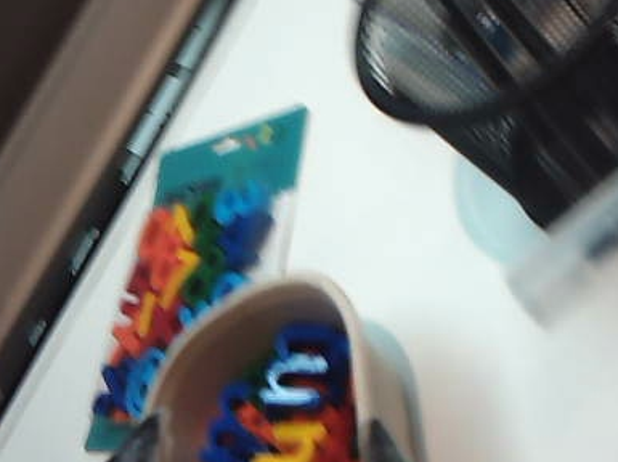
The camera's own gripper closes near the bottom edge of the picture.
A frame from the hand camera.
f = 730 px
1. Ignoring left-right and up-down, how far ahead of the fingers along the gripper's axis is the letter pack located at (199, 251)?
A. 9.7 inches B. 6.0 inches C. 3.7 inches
A.
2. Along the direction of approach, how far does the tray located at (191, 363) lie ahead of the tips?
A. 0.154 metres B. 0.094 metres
A.
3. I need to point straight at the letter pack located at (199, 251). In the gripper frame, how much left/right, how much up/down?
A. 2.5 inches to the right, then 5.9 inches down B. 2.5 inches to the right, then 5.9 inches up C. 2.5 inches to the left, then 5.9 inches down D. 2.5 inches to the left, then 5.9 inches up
C.
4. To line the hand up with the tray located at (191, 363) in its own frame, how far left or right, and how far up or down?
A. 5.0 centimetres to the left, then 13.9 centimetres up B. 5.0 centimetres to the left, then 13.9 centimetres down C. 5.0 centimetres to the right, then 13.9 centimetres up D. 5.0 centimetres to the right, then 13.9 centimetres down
B.
